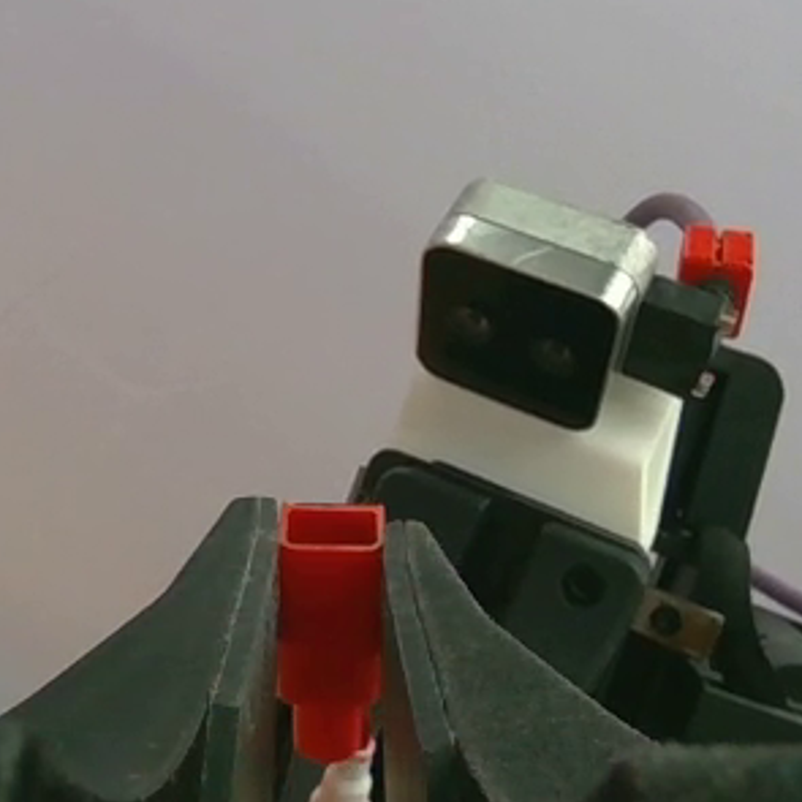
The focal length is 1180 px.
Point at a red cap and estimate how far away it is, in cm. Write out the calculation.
Position in the image: (327, 550)
Opposite edges: (324, 759), (332, 507)
Apparent size = sqrt((332 - 324)^2 + (759 - 507)^2) = 252 px
True size ≈ 3.0 cm
Depth = focal length * true size / apparent size = 1180 * 3.0 / 252 = 14.0 cm
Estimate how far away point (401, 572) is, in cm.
12.0
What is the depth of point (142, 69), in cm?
73.1
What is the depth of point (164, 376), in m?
0.727
